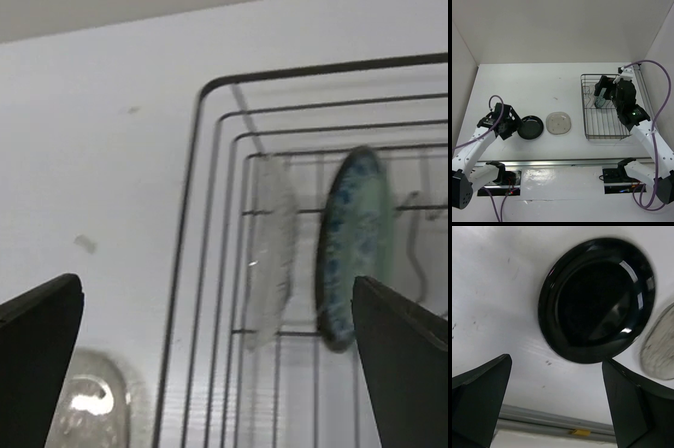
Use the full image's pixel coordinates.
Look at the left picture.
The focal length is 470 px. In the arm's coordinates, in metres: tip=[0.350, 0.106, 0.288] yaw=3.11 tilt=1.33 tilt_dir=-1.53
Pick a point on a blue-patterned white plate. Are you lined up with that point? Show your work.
Blue-patterned white plate: at (354, 241)
Going straight down, the gripper lands at: (317, 386)
Gap right in the image ~ 0.042 m
Gap up in the image ~ 0.095 m
Image right, in the arm's axes = (cos(yaw), sin(yaw)) = (cos(3.11), sin(3.11)) = (-1.000, 0.032)
Image up, in the arm's axes = (-sin(yaw), cos(yaw)) = (-0.032, -1.000)
Move = gap right * image right + gap up * image up = 0.042 * (-1.000, 0.032) + 0.095 * (-0.032, -1.000) = (-0.045, -0.094) m
New position = tip + move = (0.350, 0.106) + (-0.045, -0.094) = (0.305, 0.012) m
Length of the move = sqrt((-0.045)**2 + (-0.094)**2) = 0.104 m
Lined up (within 0.02 m)? 0.104 >= 0.02, so no
